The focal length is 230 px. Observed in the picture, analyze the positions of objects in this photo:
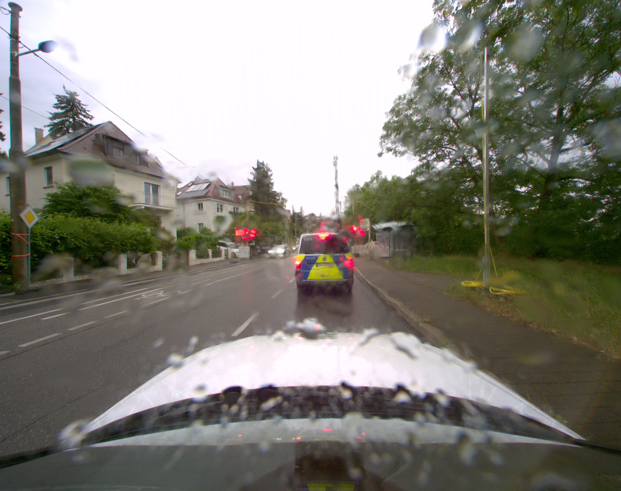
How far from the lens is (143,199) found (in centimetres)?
2071

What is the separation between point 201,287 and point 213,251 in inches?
526

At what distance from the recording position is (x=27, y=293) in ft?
24.3

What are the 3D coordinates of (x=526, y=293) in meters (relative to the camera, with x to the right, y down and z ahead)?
(3.92, 0.89, 4.30)

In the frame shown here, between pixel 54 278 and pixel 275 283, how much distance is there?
27.9ft

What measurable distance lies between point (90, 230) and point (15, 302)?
5.07 metres

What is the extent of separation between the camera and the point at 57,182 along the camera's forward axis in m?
16.6

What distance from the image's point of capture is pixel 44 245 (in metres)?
8.84

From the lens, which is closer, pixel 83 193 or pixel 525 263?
pixel 525 263

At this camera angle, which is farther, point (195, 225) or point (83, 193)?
point (195, 225)

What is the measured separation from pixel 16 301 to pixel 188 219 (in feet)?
104

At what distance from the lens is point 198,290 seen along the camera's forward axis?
26.2 ft

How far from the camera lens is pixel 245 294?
288 inches

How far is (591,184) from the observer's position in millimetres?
10379

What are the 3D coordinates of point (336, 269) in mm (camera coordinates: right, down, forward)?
(653, 755, 7095)

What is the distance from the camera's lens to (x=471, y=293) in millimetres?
5192

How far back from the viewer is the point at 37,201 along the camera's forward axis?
17670 millimetres

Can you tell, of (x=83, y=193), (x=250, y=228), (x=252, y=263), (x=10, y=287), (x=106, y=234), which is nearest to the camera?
(x=10, y=287)

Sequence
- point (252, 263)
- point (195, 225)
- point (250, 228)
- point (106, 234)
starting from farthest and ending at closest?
1. point (195, 225)
2. point (250, 228)
3. point (252, 263)
4. point (106, 234)

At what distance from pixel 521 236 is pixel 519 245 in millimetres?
481

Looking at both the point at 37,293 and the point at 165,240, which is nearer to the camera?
the point at 37,293

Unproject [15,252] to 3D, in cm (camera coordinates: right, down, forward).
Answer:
(-989, 27, 768)

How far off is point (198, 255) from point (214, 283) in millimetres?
10500
